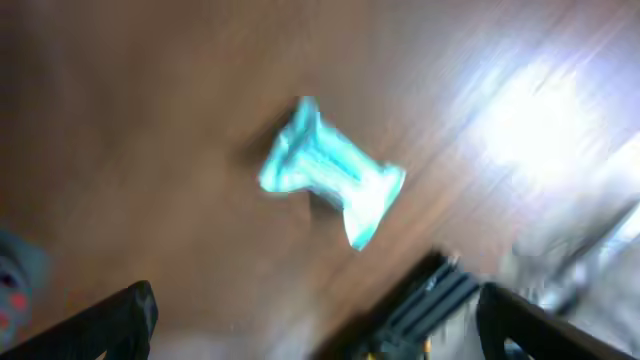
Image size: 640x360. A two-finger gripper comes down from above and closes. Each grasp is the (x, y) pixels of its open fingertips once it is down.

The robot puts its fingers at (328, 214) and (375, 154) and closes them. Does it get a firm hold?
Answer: Yes

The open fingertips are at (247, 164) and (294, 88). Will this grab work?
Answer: No

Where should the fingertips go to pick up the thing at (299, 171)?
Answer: [[323, 207], [371, 138]]

